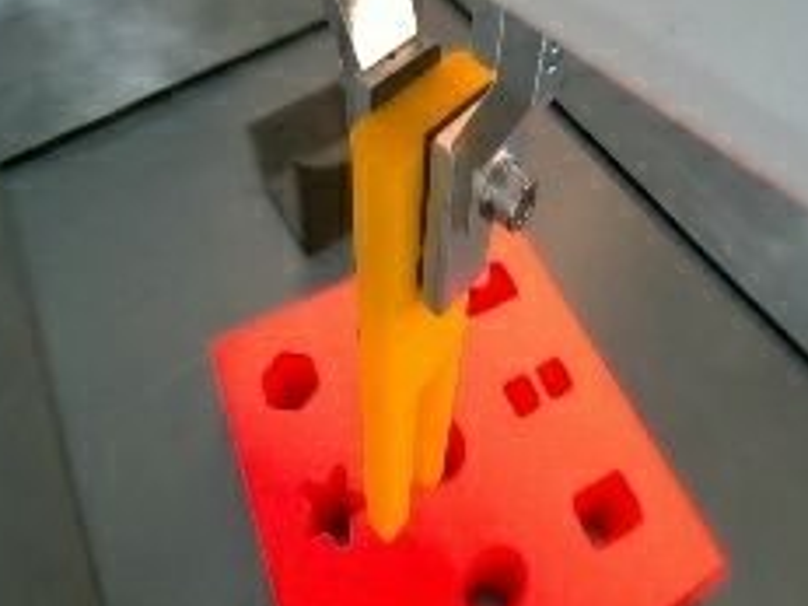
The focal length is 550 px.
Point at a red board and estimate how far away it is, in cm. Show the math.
Position in the image: (557, 537)
Opposite edges: (275, 587), (640, 427)
Span in pixels = √((640 - 275)² + (587 - 427)²) = 399 px
True span ≈ 22.6 cm
Distance from the camera = focal length × true span / span in pixels = 550 × 22.6 / 399 = 31.2 cm
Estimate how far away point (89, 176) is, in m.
0.503
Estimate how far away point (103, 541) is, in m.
0.349
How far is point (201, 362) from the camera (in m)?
0.412
